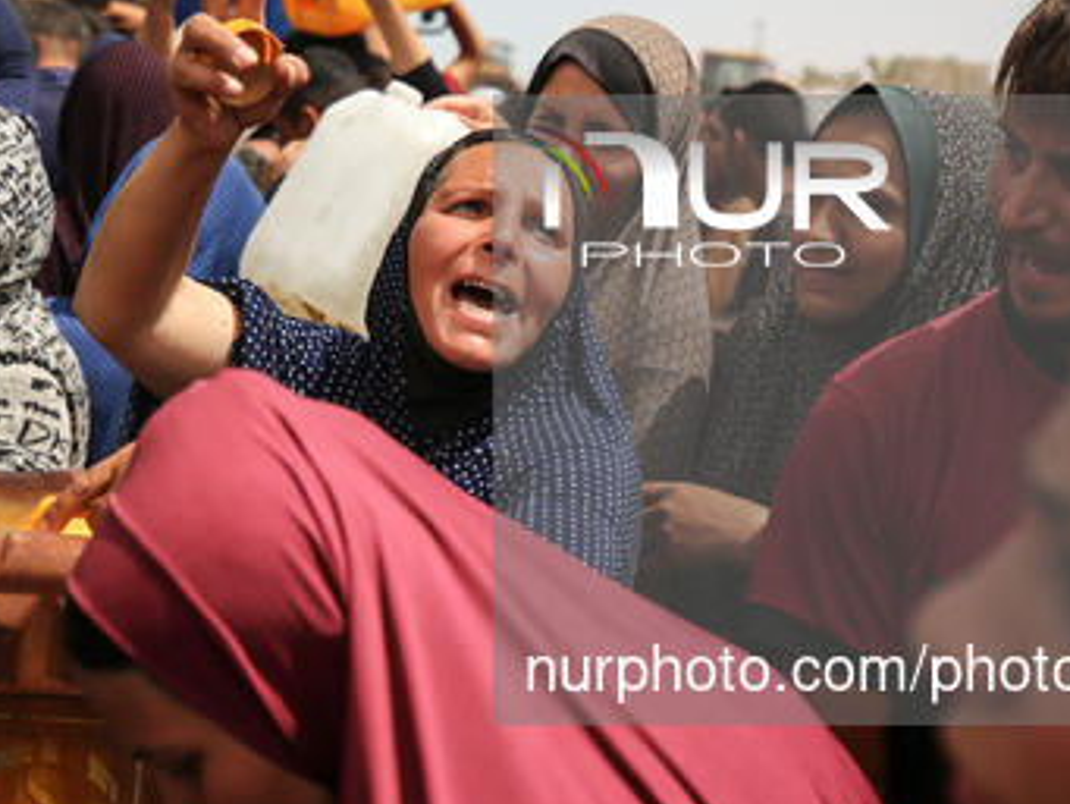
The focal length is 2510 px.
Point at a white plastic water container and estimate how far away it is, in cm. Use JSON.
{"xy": [343, 205], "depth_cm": 311.2}
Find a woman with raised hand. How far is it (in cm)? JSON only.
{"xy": [425, 315], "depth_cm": 265.9}
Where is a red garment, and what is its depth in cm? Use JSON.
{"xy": [902, 475], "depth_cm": 227.2}
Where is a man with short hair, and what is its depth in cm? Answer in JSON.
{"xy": [1005, 359], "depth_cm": 221.7}
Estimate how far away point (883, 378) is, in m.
2.313
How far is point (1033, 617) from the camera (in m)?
1.546
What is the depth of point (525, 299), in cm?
258.0
